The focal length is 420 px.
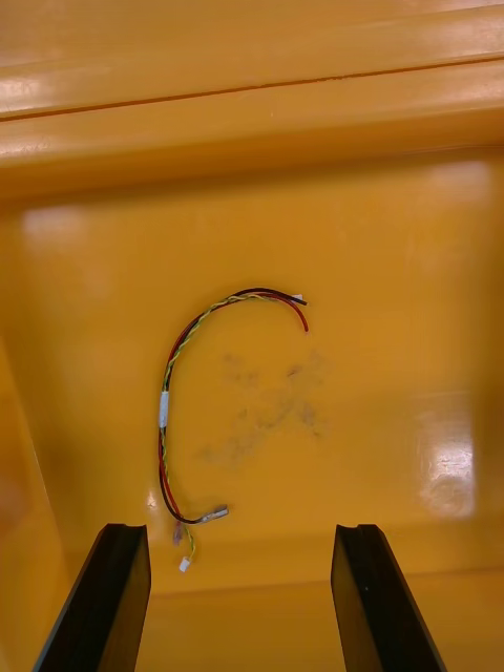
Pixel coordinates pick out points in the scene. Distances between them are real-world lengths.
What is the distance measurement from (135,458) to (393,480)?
15.8cm

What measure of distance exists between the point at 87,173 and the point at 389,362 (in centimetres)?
17.8

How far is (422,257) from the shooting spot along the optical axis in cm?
21.7

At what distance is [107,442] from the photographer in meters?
0.247

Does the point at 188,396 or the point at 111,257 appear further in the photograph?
the point at 188,396

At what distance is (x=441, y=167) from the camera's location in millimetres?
204

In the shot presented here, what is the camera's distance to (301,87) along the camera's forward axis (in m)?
0.138

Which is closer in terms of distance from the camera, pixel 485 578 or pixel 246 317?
pixel 246 317

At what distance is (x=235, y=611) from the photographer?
0.268 m

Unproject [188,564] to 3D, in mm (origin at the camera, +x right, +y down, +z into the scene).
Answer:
(-36, 149, 268)

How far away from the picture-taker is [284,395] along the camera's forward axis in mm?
238

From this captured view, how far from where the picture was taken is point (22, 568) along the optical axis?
23.8cm

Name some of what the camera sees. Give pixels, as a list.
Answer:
- cable (166, 410)

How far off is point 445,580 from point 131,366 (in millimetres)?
247

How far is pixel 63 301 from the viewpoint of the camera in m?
0.223

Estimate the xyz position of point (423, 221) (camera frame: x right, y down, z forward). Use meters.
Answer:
(0.093, -0.059, 0.212)
